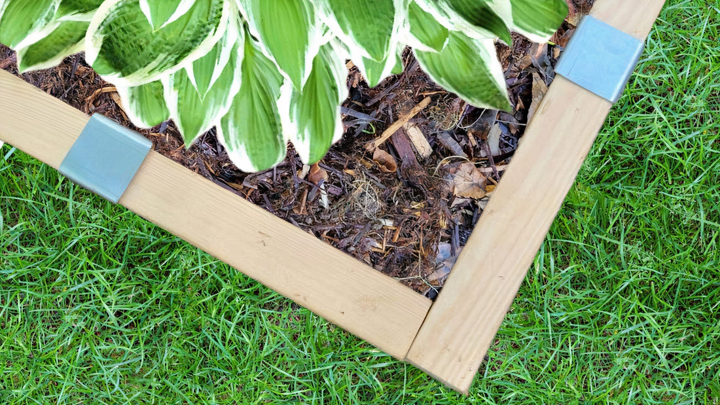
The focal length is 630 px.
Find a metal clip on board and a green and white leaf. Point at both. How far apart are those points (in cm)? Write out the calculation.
Metal clip on board: pixel (105, 158), depth ~ 45.9 cm
Green and white leaf: pixel (254, 114), depth ~ 42.6 cm
Offset in the image plane ~ 11.7 cm
Depth offset = 45.9 - 42.6 = 3.3 cm
Total distance = sqrt(offset in the image plane**2 + depth offset**2) = sqrt(11.7**2 + 3.3**2) = 12.2 cm
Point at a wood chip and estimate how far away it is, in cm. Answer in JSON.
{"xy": [398, 124], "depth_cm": 51.7}
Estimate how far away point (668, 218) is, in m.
0.668
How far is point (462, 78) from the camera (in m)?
0.421
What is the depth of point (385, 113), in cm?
51.6
